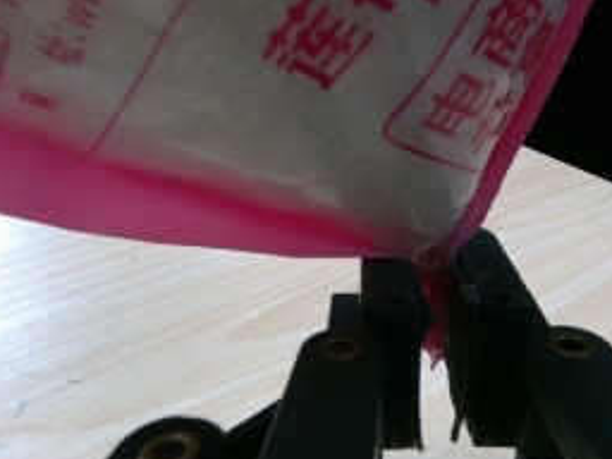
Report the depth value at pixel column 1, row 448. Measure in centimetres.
15.9 centimetres
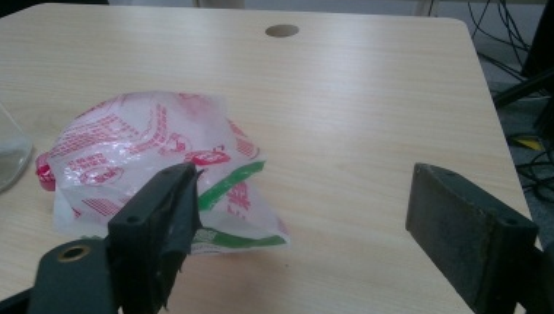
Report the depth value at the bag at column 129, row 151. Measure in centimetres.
17.8 centimetres
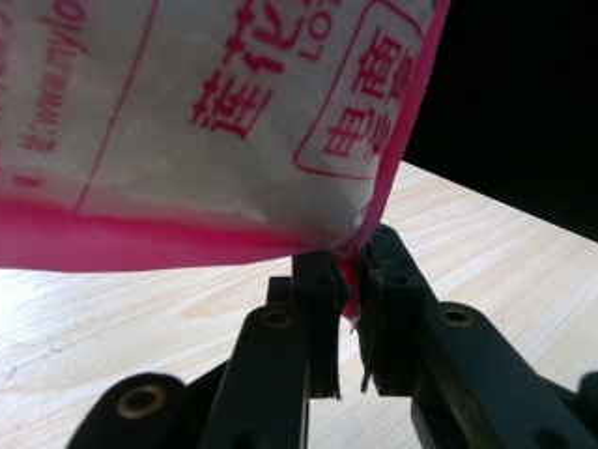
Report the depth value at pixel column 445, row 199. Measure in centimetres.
32.1 centimetres
